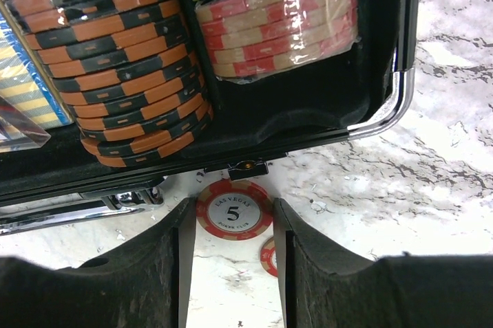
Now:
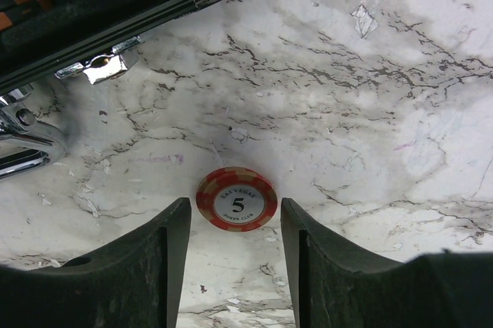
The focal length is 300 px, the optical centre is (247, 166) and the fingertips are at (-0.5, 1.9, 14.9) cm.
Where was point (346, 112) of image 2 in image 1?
[419, 201]
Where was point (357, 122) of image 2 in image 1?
[426, 210]
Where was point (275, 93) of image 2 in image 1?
[361, 178]
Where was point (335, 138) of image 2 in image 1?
[402, 220]
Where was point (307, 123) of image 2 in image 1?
[381, 205]
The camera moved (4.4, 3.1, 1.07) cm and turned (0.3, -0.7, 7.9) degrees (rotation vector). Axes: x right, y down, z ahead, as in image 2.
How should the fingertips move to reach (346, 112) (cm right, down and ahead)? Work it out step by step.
Same point in image 1: (419, 201)
Lens distortion: small
With the camera's turn undone = (419, 201) rotated by (-0.3, 0.7, -7.9) degrees = (427, 178)
Parallax in x = 427 - 346 = 81 px
Pixels from centre = 427 - 247 = 180 px
Depth = (focal length * move right - pixels from centre * move ahead) / parallax = (300 * 4.4 - 180 * 1.07) / 81 = (1320 - 192.6) / 81 = 1127.4 / 81 = 13.9 cm
Right of the camera = (x - centre x) * depth / focal length = (346 - 247) * 13.9 / 300 = 4.6 cm
Down from the camera = (y - centre y) * depth / focal length = (112 - 166) * 13.9 / 300 = -2.5 cm
Offset = (right, down, depth) - fingertips = (4.6, -2.5, 13.9) - (-0.5, 1.9, 14.9) = (5.1, -4.4, -1.0) cm
Between the fingers? no
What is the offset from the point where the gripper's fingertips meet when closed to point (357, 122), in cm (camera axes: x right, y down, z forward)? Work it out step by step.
Same point in image 1: (426, 210)
Lens distortion: small
With the camera's turn undone = (426, 210) rotated by (-0.3, 0.7, -7.9) degrees = (436, 186)
Parallax in x = 436 - 357 = 79 px
Pixels from centre = 436 - 247 = 189 px
Depth = (focal length * move right - pixels from centre * move ahead) / parallax = (300 * 4.4 - 189 * 1.07) / 79 = (1320 - 202.23) / 79 = 1117.77 / 79 = 14.1 cm
Right of the camera = (x - centre x) * depth / focal length = (357 - 247) * 14.1 / 300 = 5.2 cm
Down from the camera = (y - centre y) * depth / focal length = (122 - 166) * 14.1 / 300 = -2.1 cm
Offset = (right, down, depth) - fingertips = (5.2, -2.1, 14.1) - (-0.5, 1.9, 14.9) = (5.7, -4.0, -0.8) cm
Between the fingers? no
